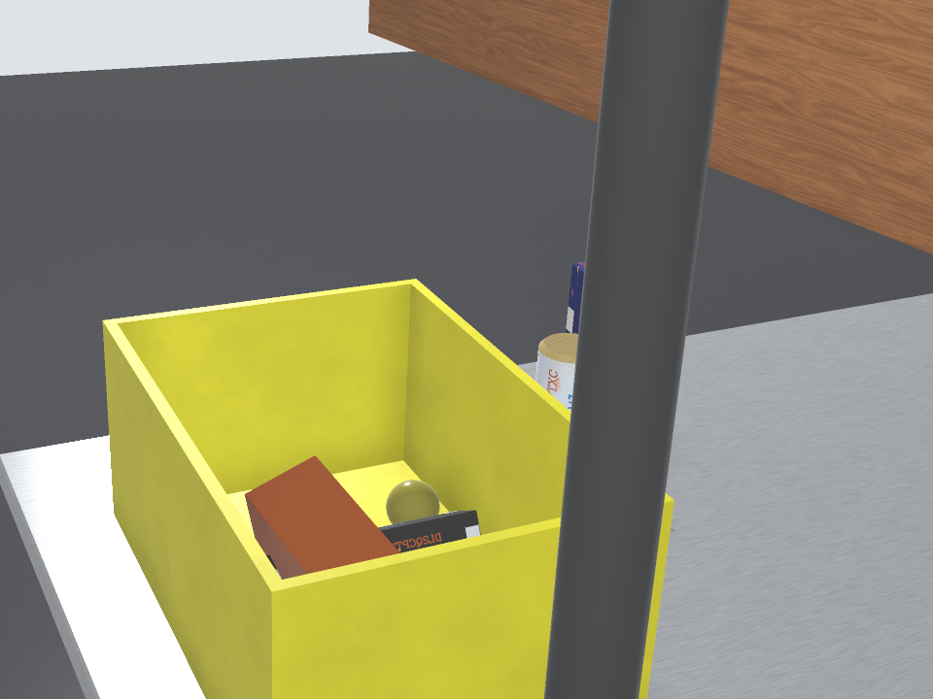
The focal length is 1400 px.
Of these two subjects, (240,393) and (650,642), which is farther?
(240,393)

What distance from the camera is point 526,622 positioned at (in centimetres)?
84.7

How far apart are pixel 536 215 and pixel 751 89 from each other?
2.922 ft

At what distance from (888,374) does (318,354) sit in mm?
639

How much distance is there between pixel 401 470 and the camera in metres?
1.210

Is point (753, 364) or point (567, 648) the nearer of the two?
point (567, 648)

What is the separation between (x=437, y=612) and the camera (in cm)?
81.1

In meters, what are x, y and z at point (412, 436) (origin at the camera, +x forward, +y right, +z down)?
(1.199, -0.046, 0.074)

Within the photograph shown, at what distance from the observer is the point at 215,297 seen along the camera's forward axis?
3493mm

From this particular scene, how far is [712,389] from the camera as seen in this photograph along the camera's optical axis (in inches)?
54.95

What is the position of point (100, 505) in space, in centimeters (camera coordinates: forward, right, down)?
(113.7, -29.7, 12.6)

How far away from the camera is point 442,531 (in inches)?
38.57

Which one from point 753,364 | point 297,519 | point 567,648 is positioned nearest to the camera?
point 567,648

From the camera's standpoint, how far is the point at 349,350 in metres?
1.155

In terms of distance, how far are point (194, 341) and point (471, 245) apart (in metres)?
2.867

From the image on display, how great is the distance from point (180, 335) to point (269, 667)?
373 mm

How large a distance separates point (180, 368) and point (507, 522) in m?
0.281

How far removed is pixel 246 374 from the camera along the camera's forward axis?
1.120m

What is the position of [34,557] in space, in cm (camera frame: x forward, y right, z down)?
(108.7, -33.5, 16.2)

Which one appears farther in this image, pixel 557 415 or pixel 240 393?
pixel 240 393

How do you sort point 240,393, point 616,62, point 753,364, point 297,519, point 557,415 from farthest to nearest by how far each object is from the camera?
point 753,364 → point 240,393 → point 557,415 → point 297,519 → point 616,62

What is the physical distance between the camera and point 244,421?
113.7cm

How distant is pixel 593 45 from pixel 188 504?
4.417 meters
